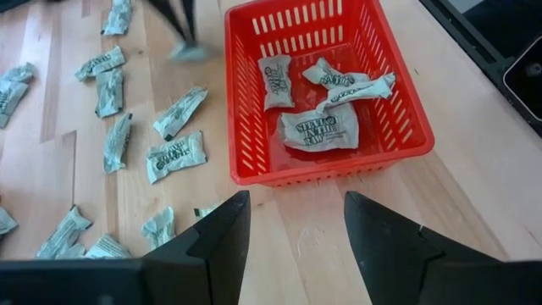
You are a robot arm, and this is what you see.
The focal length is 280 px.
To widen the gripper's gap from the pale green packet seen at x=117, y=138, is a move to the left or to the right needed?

right

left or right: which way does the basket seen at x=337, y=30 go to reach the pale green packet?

left

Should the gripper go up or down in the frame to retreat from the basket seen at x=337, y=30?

down

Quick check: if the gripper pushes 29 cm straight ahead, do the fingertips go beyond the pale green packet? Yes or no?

Yes.

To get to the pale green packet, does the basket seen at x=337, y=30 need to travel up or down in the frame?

down

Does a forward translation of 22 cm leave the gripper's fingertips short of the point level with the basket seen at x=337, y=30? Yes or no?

No.

